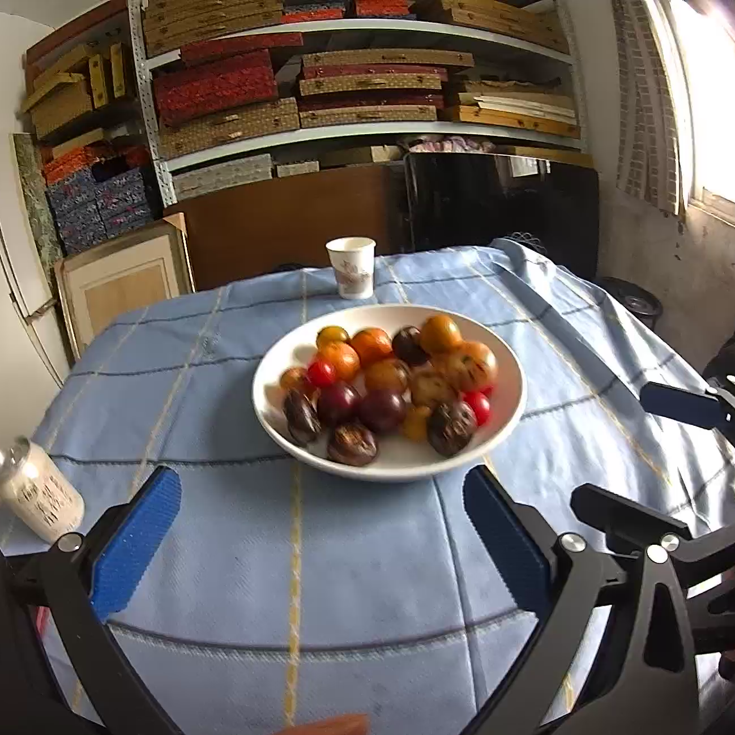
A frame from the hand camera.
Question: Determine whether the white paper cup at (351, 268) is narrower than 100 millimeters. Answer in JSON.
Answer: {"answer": true}

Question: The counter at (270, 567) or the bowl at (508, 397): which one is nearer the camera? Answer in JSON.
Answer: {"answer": "counter"}

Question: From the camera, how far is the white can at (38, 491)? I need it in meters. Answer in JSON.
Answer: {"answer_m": 0.206}

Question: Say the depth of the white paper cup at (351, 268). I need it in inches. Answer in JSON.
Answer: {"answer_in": 19.7}

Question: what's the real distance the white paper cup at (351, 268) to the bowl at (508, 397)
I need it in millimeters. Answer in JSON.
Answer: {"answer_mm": 309}

